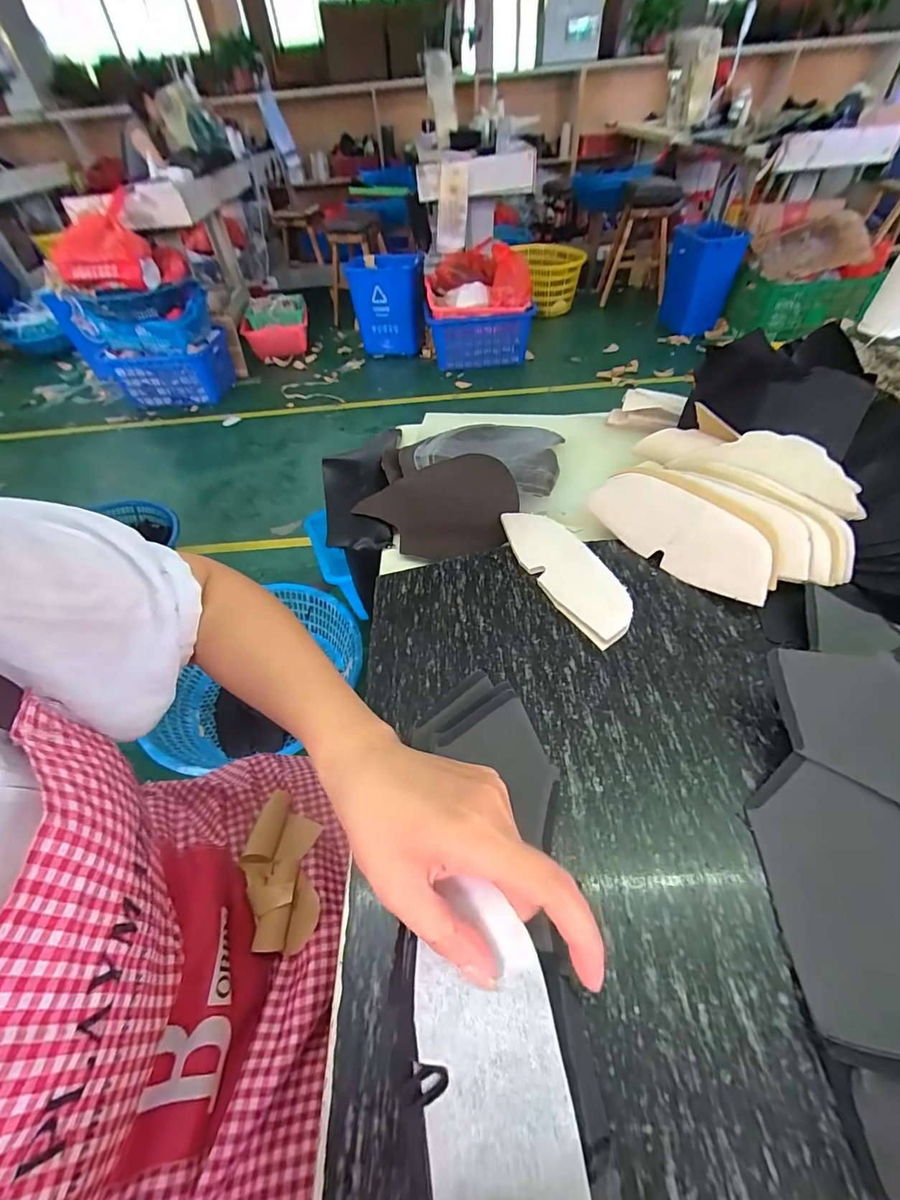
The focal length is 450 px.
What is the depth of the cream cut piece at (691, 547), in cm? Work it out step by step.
Edges: (592, 494), (768, 591)
True size ≈ 17.5 cm
Size in the image = √((768 − 592)² + (591 − 494)²) = 201 px
Depth = focal length × true size ÷ size in the image = 450 × 17.5 ÷ 201 = 39.2 cm
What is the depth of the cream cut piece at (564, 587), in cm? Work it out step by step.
Edges: (507, 513), (622, 637)
True size ≈ 15.0 cm
Size in the image = √((622 − 507)² + (637 − 513)²) = 169 px
Depth = focal length × true size ÷ size in the image = 450 × 15.0 ÷ 169 = 39.9 cm
